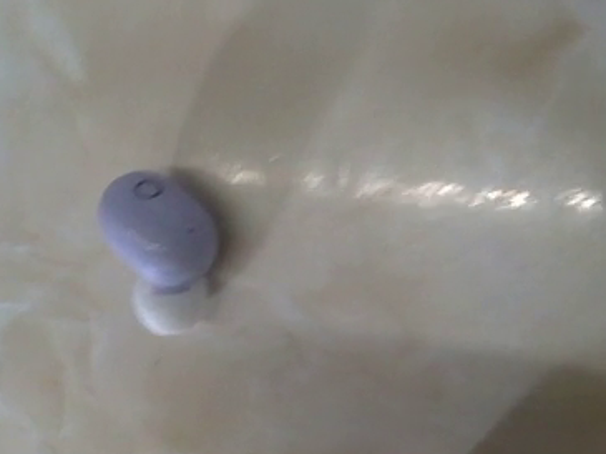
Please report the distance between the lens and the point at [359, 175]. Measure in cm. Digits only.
10.0

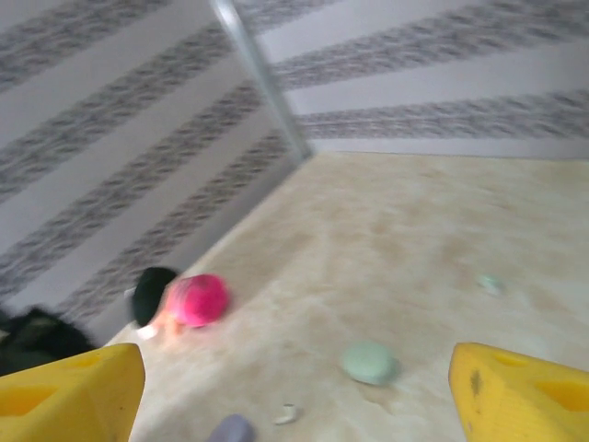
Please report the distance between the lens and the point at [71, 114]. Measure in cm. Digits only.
64.4

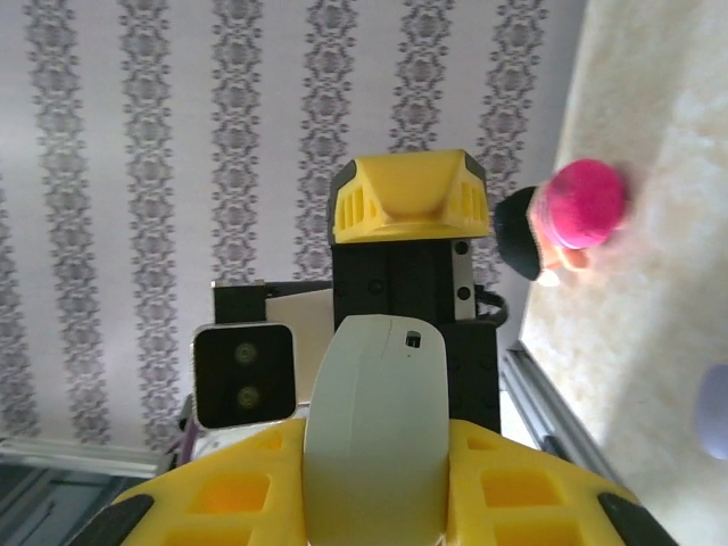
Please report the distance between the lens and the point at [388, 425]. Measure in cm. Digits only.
8.3

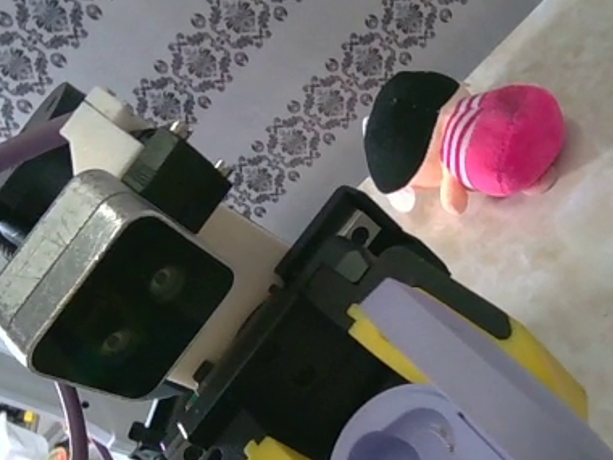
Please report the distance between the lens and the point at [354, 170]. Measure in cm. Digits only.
76.0

